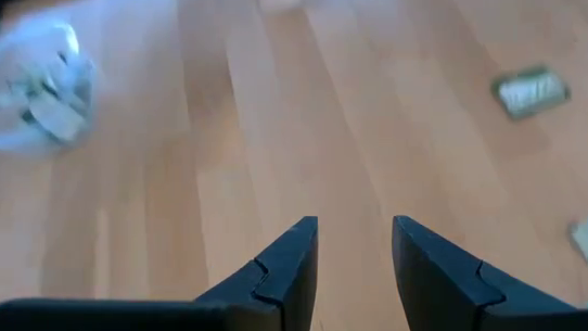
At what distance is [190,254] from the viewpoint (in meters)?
0.278

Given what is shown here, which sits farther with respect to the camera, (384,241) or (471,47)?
(471,47)

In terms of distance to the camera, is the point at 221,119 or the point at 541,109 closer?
the point at 541,109

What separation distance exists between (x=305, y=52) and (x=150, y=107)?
0.543 ft

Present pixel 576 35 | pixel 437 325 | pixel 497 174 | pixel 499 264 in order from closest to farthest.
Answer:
pixel 437 325, pixel 499 264, pixel 497 174, pixel 576 35

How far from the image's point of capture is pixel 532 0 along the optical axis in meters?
0.327

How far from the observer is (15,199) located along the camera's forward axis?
0.340 metres

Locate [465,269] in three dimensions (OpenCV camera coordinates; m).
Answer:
(0.034, 0.020, 0.067)

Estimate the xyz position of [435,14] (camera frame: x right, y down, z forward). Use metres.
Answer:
(0.141, -0.150, 0.343)

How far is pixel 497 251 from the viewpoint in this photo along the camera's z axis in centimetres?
23.2

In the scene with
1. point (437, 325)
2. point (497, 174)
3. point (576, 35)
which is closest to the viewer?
point (437, 325)

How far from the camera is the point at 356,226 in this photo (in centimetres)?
26.1

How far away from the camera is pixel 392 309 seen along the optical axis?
0.228 m

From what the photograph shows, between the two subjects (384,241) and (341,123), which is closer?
(384,241)

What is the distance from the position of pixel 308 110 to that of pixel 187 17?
0.673 ft

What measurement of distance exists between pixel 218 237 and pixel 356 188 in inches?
4.55

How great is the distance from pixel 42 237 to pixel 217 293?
1.078 feet

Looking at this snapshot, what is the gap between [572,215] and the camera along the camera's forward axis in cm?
23.2

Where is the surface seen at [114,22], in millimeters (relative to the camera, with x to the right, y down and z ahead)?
(-218, -174, 438)

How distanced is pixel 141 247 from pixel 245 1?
290mm

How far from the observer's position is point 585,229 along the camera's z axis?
0.225 meters

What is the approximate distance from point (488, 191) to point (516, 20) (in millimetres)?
182

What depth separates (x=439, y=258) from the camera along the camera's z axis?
72 millimetres
